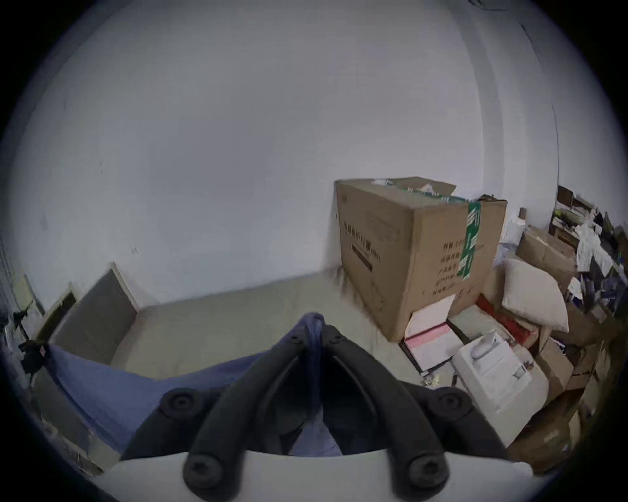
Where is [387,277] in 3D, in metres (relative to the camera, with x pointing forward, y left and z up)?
(0.578, -0.242, -0.087)

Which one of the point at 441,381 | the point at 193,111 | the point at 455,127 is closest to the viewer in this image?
the point at 441,381

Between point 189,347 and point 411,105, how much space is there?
67.82 inches

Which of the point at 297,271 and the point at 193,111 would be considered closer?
the point at 193,111

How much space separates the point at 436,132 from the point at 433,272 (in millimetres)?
1006

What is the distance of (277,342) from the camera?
674mm

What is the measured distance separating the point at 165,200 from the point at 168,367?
80.9 cm

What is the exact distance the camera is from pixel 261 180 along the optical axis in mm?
830

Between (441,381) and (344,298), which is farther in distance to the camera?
(344,298)

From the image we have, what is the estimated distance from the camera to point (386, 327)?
0.628 m

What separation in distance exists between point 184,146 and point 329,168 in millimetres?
737

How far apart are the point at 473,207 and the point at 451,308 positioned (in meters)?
0.413

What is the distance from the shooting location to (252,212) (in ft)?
2.911

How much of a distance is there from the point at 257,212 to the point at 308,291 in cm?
48.0

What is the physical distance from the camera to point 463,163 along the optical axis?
996mm

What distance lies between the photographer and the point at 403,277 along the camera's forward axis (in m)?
0.485

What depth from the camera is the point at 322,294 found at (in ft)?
2.992

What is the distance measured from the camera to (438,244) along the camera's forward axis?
438mm

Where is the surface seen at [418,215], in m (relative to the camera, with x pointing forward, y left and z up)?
(0.390, -0.246, 0.086)

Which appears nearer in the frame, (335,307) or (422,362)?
(422,362)

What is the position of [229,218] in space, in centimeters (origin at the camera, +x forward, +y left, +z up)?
(87.2, 43.0, 16.8)

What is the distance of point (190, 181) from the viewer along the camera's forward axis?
0.744 metres

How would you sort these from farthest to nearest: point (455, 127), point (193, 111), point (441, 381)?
point (455, 127) > point (193, 111) > point (441, 381)
